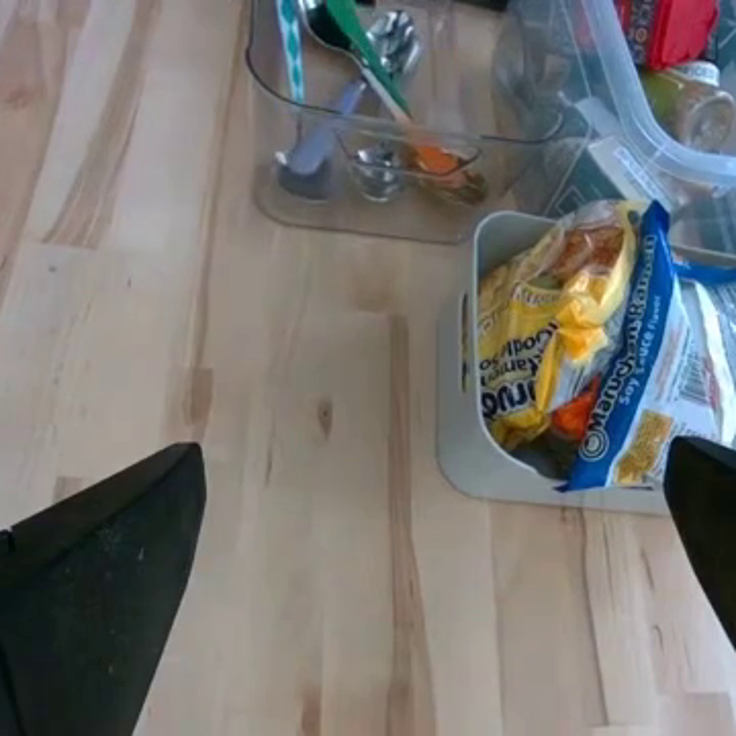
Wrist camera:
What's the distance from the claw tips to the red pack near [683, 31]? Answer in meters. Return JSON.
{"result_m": 0.413}
